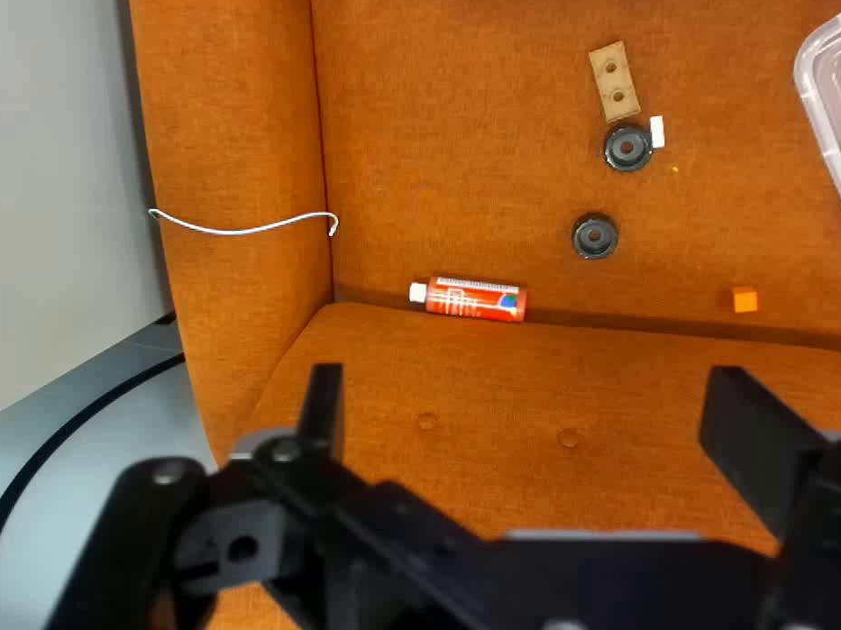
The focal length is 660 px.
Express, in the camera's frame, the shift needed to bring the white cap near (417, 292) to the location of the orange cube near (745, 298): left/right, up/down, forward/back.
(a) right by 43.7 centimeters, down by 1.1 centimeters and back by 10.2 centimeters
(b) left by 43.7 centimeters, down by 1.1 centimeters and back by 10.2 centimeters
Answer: (a) right by 43.7 centimeters, down by 1.1 centimeters and back by 10.2 centimeters
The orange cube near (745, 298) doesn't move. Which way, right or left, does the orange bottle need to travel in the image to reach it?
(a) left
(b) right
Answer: (b) right
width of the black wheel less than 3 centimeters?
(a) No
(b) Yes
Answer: (a) No
